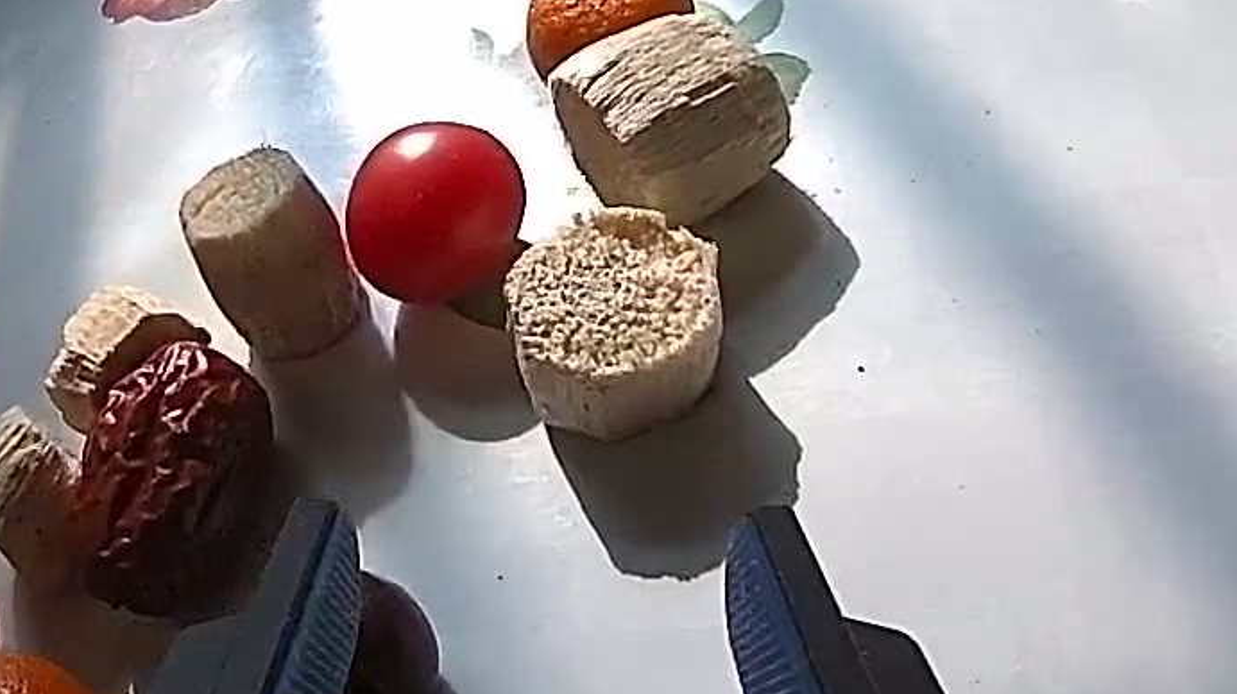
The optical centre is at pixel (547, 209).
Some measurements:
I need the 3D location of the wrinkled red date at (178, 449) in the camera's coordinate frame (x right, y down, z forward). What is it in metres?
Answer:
[-0.054, 0.031, 0.159]
